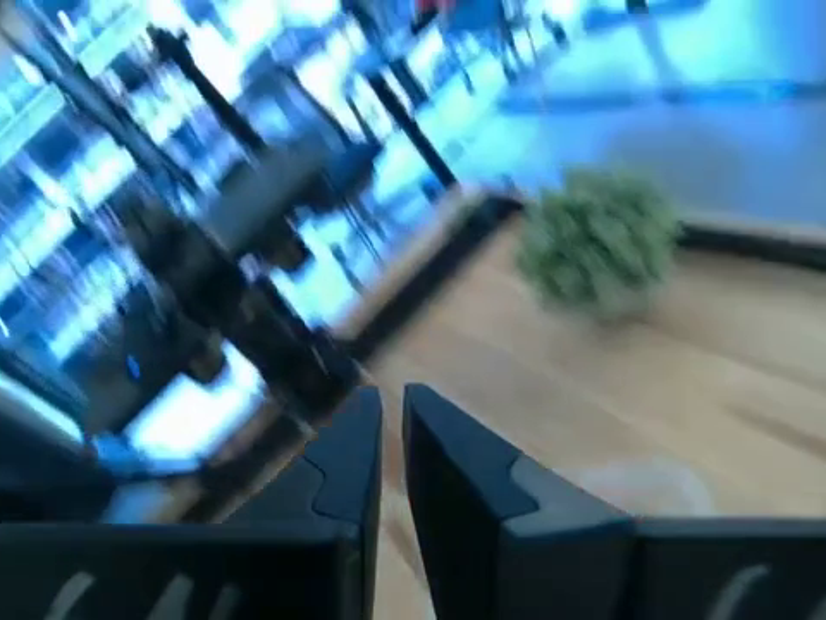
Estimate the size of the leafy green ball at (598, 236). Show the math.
True size ≈ 13.3 cm
Endpoints: (582, 310), (613, 173)
Size in pixels = √((613 - 582)² + (310 - 173)²) = 140 px
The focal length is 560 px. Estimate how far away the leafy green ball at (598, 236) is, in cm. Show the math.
Depth = focal length × true size / size in pixels = 560 × 13.3 / 140 = 53.2 cm
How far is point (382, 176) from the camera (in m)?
3.013
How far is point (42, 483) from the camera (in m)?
0.674
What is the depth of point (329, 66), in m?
3.231
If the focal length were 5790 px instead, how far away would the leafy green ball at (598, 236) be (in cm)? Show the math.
Depth = focal length × true size / size in pixels = 5790 × 13.3 / 140 = 550.0 cm
